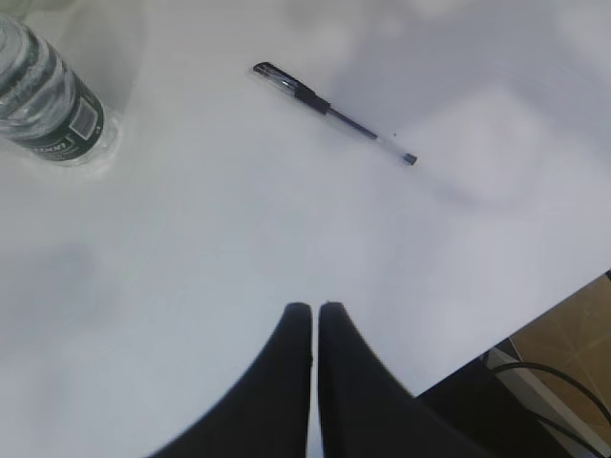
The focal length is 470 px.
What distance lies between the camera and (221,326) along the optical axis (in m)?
0.351

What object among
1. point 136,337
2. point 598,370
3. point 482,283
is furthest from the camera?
point 598,370

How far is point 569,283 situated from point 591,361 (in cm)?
77.3

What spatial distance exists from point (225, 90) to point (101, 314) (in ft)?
0.638

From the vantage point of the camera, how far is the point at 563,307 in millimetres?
1005

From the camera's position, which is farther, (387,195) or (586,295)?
(586,295)

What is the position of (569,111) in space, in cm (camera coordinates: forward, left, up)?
(39.8, -22.2, 8.6)

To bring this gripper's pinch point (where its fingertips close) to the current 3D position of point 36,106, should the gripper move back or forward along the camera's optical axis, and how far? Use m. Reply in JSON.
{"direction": "forward", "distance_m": 0.138}

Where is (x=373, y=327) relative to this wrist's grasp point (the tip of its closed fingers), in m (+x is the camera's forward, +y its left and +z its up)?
(0.241, -0.050, -0.056)

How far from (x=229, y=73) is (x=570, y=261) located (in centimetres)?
31.3

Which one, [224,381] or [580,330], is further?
[580,330]

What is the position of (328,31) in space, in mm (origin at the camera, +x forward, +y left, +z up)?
(389, -19, 150)

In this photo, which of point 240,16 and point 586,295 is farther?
point 586,295

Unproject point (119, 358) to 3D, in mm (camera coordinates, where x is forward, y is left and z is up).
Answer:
(343, 135, -105)

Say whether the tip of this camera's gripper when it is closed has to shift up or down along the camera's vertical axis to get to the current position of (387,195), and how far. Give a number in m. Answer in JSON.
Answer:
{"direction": "up", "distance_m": 0.047}

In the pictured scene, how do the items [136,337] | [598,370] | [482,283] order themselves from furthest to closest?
[598,370] → [482,283] → [136,337]

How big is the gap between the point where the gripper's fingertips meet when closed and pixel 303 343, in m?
0.025

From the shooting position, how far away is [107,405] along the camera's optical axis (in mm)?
338

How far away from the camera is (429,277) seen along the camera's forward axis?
1.215ft

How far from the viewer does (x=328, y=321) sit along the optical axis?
0.357ft

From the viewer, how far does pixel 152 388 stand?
0.342m

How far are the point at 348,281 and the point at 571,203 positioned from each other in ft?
0.640

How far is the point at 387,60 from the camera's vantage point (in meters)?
0.390

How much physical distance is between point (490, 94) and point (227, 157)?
0.223m

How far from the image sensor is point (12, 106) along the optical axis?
24.9 centimetres

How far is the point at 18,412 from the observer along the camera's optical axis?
332 millimetres

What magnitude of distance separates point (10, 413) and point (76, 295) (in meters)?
0.091
